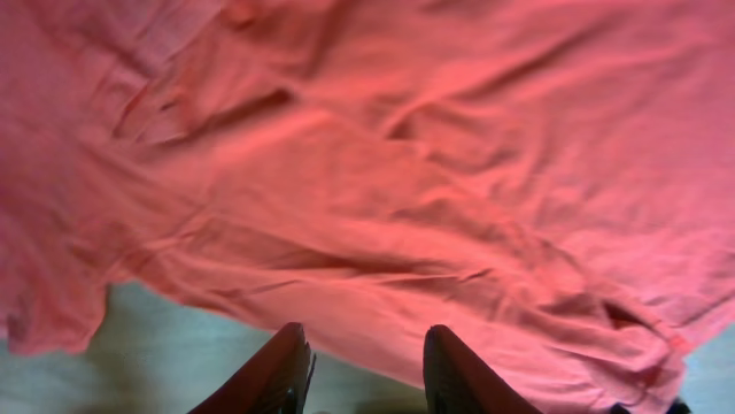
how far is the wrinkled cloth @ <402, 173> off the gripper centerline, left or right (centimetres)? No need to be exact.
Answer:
right 2
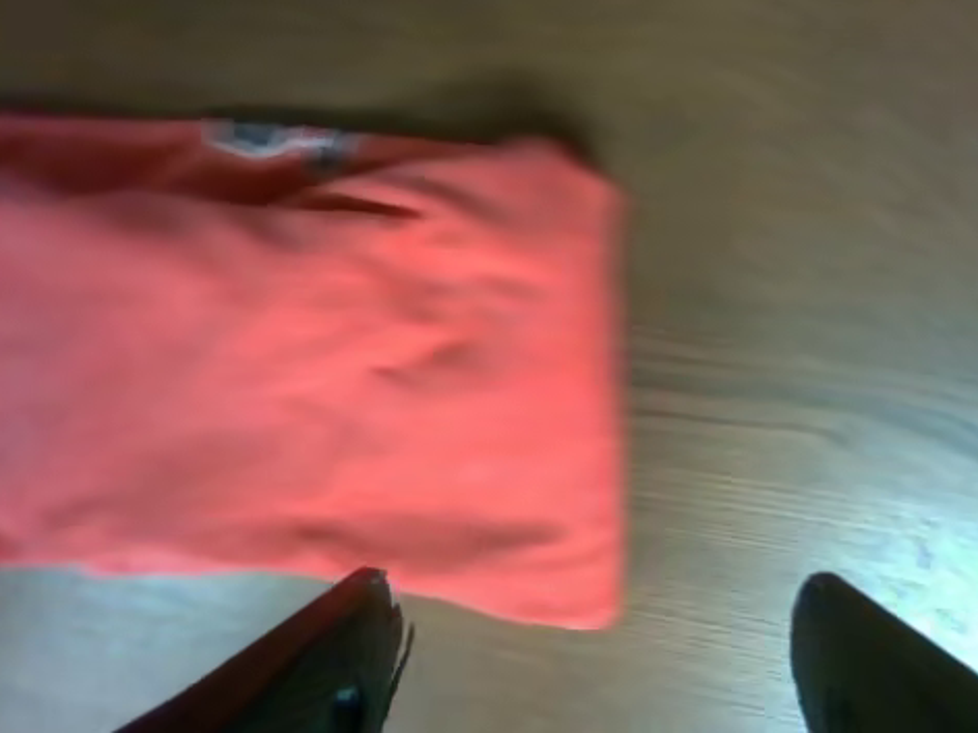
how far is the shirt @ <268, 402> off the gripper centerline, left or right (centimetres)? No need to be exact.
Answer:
left 11
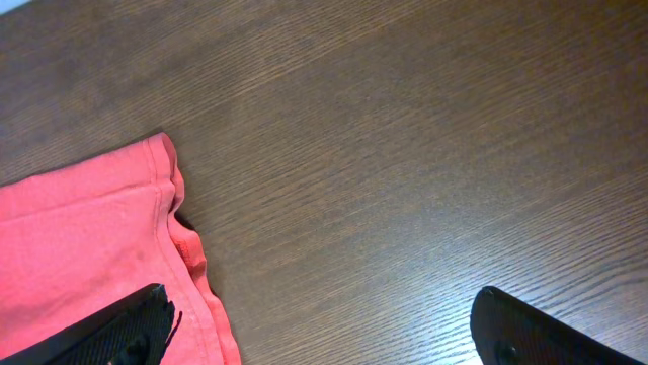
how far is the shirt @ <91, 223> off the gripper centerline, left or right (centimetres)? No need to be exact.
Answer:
left 19
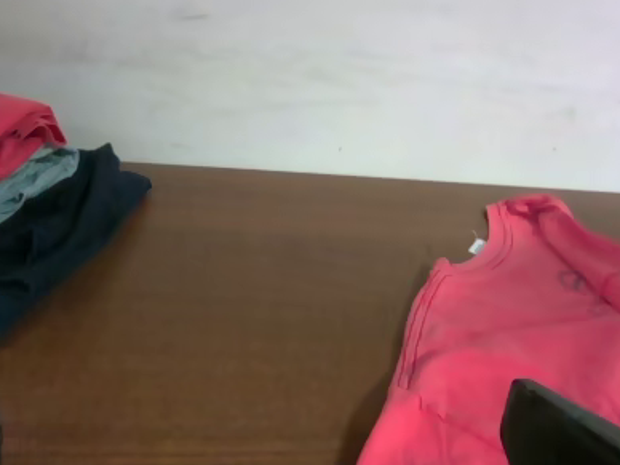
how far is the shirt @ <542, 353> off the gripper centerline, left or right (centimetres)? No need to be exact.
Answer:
right 20
